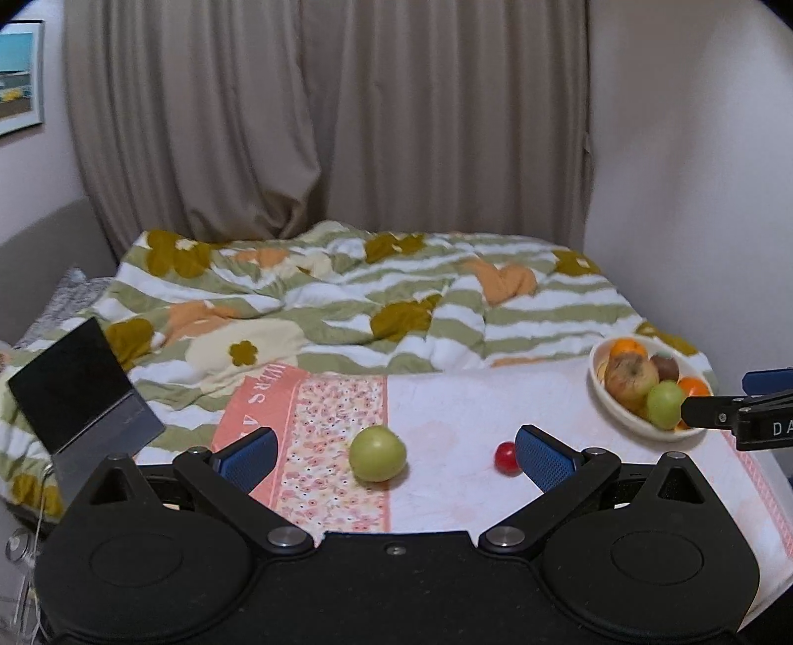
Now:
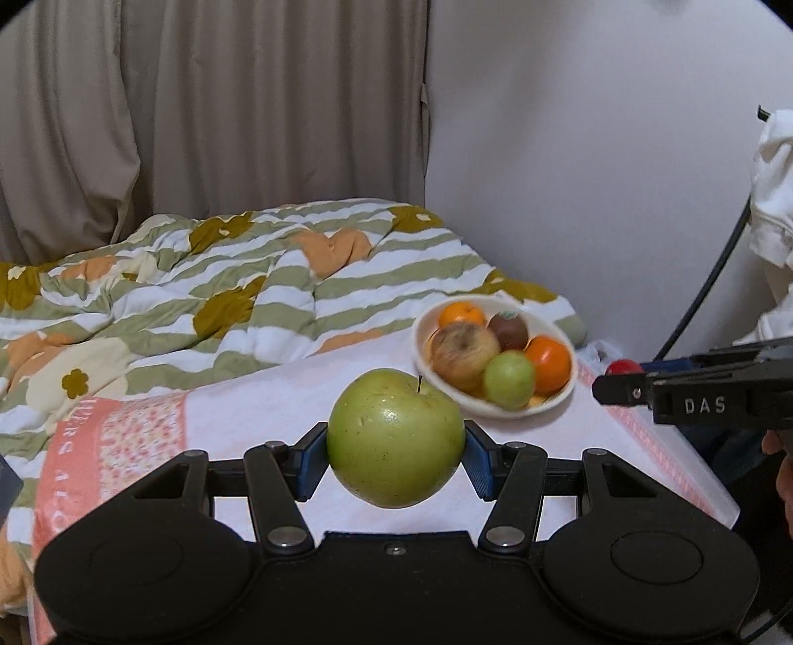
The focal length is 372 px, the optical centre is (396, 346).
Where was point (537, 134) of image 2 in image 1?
[689, 194]
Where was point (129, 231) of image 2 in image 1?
[299, 230]
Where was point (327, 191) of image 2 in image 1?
[494, 224]
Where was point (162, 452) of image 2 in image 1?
[363, 418]
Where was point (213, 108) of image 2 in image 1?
[391, 131]
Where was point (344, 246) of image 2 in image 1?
[513, 279]
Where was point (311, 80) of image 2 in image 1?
[484, 117]
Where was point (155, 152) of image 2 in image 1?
[333, 163]
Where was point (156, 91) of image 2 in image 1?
[337, 105]
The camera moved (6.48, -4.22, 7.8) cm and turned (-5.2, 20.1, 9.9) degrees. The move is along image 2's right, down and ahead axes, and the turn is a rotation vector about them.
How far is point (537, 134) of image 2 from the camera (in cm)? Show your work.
Same point in image 1: (689, 194)
Lens distortion: too large to triangulate
Depth ≈ 85.1 cm
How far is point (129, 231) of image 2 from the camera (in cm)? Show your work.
Same point in image 1: (299, 230)
Lens distortion: too large to triangulate
Depth ≈ 103.8 cm
